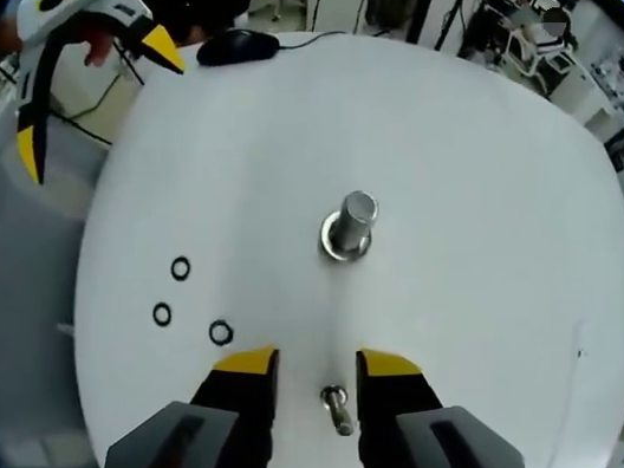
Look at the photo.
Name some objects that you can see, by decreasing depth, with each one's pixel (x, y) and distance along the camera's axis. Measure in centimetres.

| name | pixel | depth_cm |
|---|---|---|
| black computer mouse | [231, 46] | 23.3 |
| black rubber ring | [162, 312] | 16.8 |
| small metal bolt | [335, 397] | 14.6 |
| small metal bolt | [358, 212] | 12.2 |

